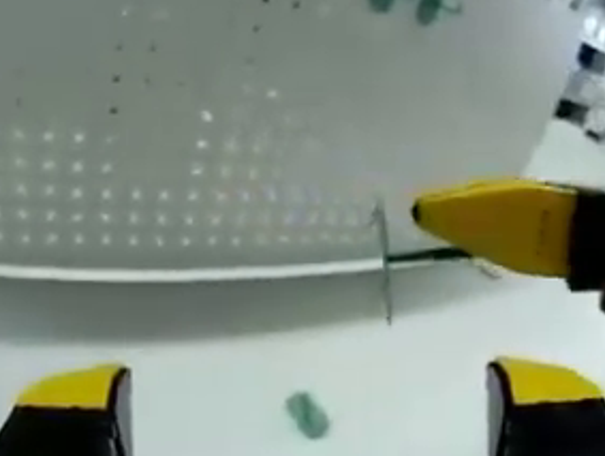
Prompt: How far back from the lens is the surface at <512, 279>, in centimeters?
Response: ~61.2 cm

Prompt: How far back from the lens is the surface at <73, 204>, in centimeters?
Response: ~35.8 cm

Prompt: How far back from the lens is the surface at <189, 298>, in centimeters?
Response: ~43.7 cm

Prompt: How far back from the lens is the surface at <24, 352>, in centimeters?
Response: ~32.1 cm

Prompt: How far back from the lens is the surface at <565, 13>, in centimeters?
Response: ~43.3 cm

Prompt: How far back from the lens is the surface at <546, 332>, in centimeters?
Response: ~52.3 cm

